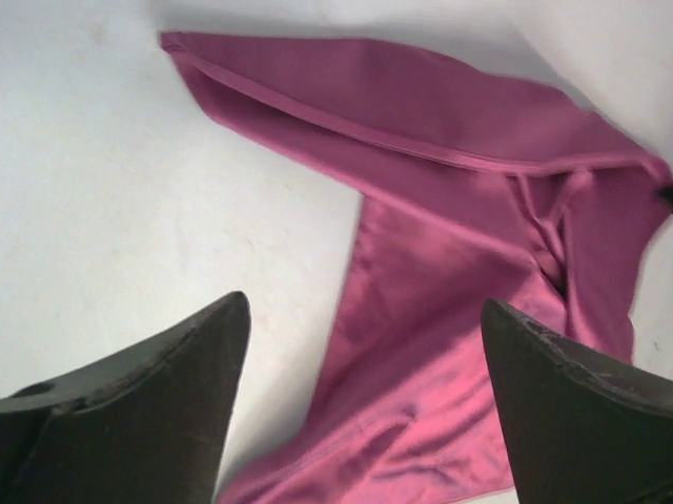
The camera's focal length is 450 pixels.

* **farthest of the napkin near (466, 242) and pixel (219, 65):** the napkin near (466, 242)
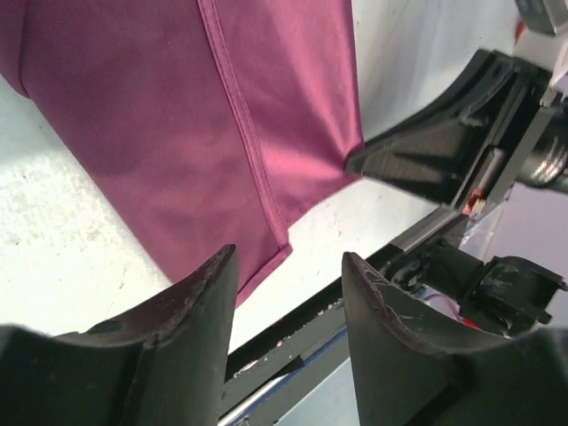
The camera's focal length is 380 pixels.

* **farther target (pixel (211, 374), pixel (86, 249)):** pixel (86, 249)
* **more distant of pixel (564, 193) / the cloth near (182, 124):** pixel (564, 193)
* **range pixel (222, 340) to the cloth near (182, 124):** 4in
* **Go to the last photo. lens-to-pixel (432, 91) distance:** 14in
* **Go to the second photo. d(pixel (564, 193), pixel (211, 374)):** 11in
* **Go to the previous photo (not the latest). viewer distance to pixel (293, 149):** 10in
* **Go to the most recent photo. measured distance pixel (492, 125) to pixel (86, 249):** 9in
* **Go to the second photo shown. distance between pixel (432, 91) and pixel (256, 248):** 9in
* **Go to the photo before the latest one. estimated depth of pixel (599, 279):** 15in
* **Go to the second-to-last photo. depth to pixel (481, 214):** 12in
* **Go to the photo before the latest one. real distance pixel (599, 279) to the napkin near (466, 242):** 6in
